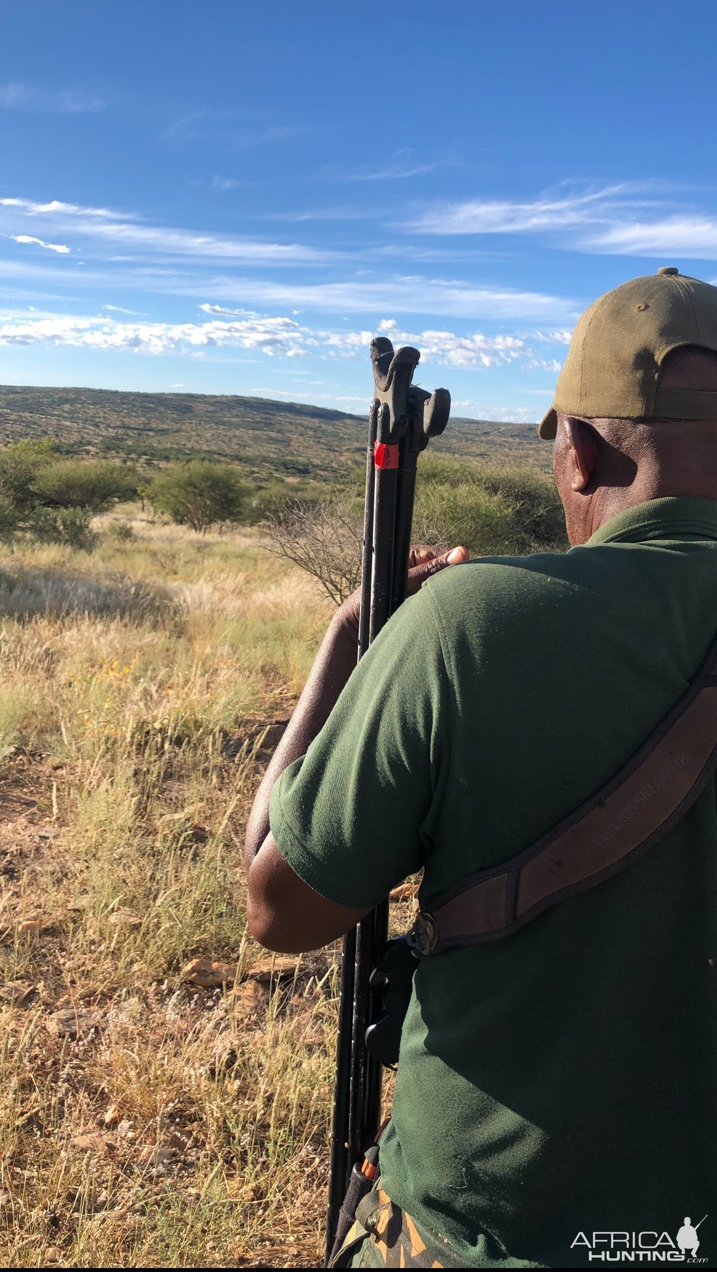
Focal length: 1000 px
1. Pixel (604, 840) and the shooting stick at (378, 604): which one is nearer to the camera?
Pixel (604, 840)
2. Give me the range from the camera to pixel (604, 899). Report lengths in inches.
28.7 inches
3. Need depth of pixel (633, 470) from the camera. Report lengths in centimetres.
83.7 centimetres
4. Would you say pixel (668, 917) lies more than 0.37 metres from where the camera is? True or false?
True
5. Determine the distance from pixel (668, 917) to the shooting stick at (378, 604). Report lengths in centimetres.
39.0 centimetres
